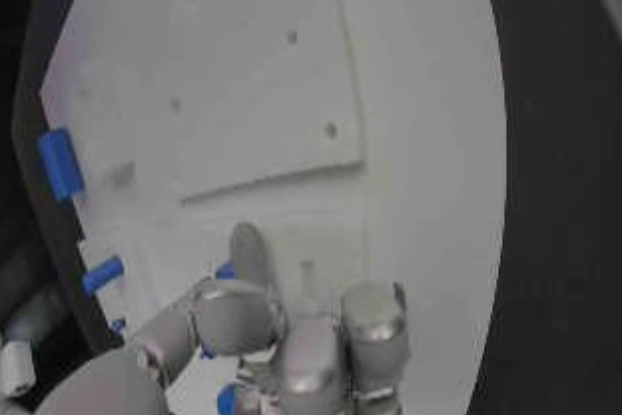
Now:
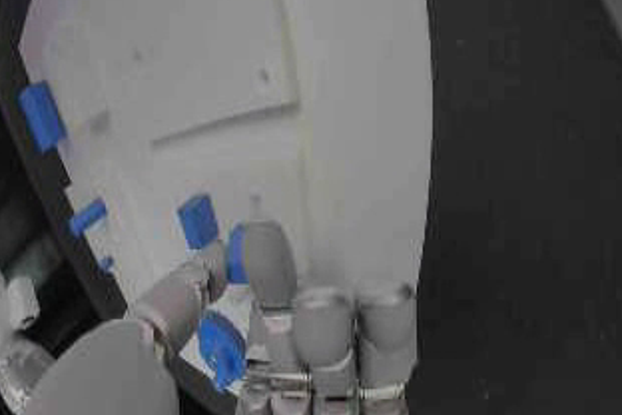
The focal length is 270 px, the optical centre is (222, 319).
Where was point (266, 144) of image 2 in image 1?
[320, 207]
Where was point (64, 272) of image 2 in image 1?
[69, 329]
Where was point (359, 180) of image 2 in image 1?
[423, 248]
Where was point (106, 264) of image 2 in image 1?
[118, 326]
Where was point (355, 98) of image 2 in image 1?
[423, 160]
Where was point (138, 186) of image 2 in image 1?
[162, 247]
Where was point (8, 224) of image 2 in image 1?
[16, 273]
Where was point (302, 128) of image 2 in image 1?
[363, 191]
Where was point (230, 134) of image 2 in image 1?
[278, 195]
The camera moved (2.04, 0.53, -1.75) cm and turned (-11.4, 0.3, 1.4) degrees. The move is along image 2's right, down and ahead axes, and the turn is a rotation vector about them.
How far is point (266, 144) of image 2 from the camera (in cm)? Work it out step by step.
Match in image 1: (320, 207)
Lens distortion: too large to triangulate
Estimated depth ~ 11.8 cm
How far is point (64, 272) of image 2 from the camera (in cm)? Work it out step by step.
Match in image 1: (69, 329)
Lens distortion: too large to triangulate
Estimated depth ~ 115.1 cm
